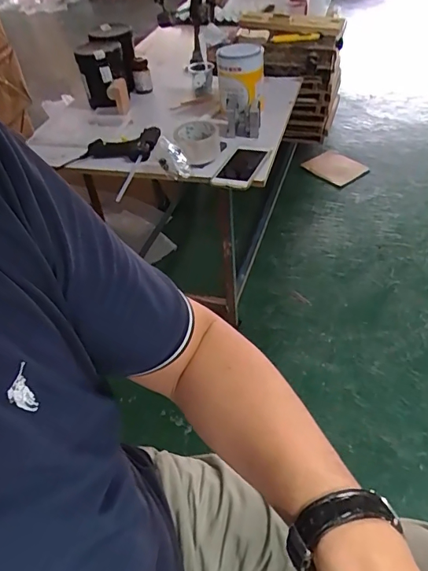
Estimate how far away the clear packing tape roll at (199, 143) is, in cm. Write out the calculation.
Opposite edges: (198, 119), (198, 167)
Actual size: about 9.8 cm
Apparent size = 167 - 119 = 48 px
Focal length: about 450 px
Distance = focal length * actual size / apparent size = 450 * 9.8 / 48 = 91.9 cm
